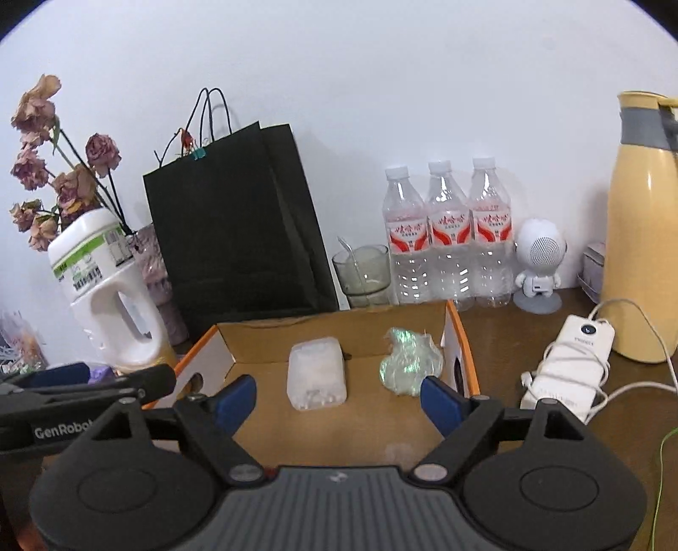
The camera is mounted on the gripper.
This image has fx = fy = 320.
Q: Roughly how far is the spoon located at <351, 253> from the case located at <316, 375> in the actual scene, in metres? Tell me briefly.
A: 0.227 m
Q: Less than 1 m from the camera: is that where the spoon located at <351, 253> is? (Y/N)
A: Y.
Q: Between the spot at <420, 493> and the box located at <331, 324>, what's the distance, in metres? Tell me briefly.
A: About 0.350 m, straight-line.
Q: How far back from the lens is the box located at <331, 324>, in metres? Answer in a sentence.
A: That's 0.399 m.
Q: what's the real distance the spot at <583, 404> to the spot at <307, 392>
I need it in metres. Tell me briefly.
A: Roughly 0.284 m.
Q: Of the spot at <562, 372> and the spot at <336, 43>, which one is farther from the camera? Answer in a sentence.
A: The spot at <336, 43> is further away.
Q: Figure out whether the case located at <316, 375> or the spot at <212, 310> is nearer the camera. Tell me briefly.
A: Looks like the case located at <316, 375>.
